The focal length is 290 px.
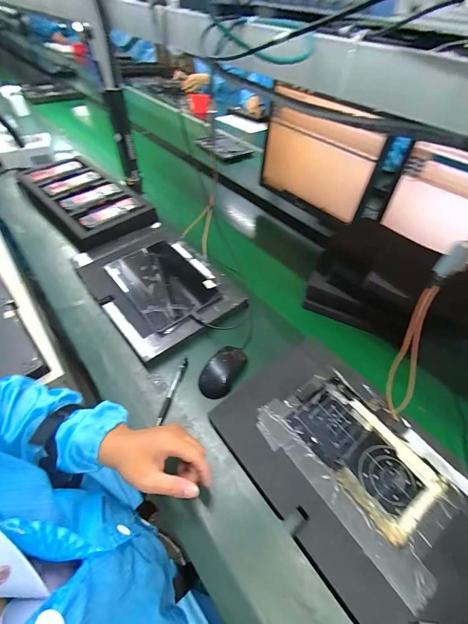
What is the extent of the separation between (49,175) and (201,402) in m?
0.86

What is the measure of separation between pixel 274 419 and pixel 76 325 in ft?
1.50

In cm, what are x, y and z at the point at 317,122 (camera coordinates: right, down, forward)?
(21.0, -47.8, 71.9)

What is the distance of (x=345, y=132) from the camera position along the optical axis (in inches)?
26.95

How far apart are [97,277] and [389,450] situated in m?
0.67

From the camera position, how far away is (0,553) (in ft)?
0.63

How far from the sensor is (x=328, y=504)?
398 mm

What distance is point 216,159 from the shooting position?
1160mm

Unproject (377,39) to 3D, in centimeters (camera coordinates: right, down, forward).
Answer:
(14.9, -28.3, 29.6)

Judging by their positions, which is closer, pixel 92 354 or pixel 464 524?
pixel 464 524

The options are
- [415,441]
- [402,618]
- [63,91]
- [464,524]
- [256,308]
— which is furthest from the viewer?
[63,91]

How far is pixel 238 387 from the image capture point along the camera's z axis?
1.694 ft

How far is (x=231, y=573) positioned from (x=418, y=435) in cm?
33.9

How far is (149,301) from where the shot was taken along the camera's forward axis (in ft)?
2.00

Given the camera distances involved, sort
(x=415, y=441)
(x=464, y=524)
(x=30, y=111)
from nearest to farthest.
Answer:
(x=464, y=524) → (x=415, y=441) → (x=30, y=111)

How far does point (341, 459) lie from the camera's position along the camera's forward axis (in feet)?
1.42

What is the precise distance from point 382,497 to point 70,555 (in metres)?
0.39

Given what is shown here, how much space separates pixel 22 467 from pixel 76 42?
2.76 m

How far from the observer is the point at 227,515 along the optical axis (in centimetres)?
41.2

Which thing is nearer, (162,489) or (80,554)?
(80,554)

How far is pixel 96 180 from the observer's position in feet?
2.83

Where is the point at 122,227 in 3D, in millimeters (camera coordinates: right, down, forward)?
(-296, -223, 757)

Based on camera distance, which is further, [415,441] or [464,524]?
[415,441]
